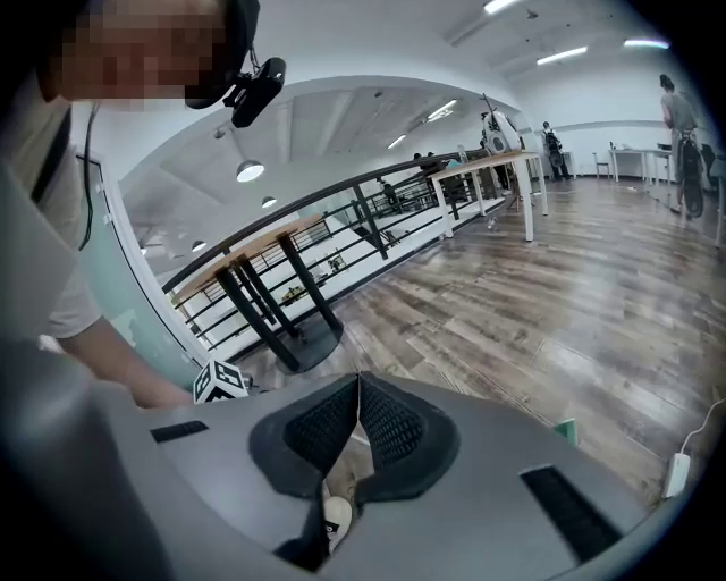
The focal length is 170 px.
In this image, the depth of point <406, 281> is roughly 1.43 m.
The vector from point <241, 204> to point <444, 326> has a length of 7.43 m.
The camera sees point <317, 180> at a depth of 6.12 m.
